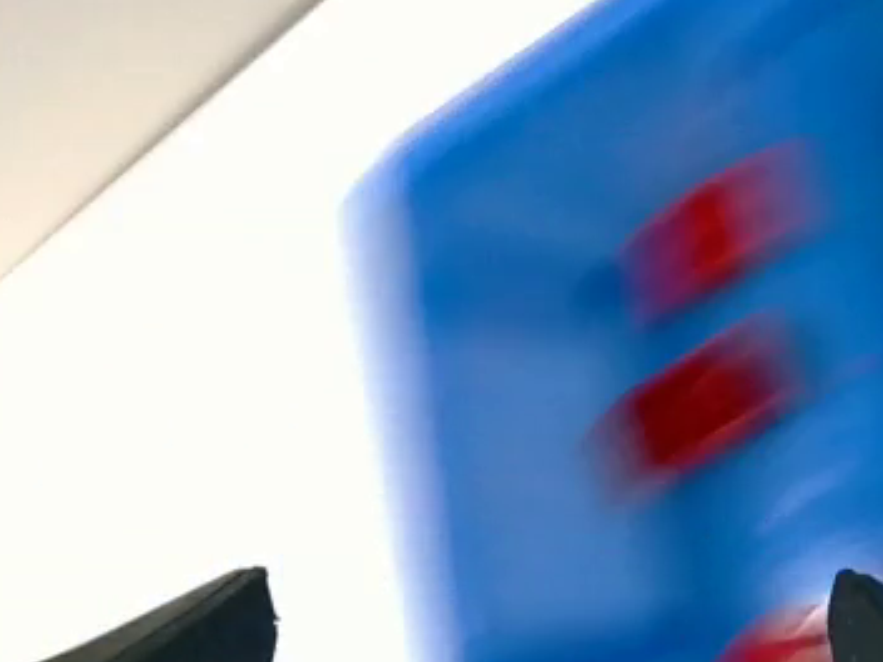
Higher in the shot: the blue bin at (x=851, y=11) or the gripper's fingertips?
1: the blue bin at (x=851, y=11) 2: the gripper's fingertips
1
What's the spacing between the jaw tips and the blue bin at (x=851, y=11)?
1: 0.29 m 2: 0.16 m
2
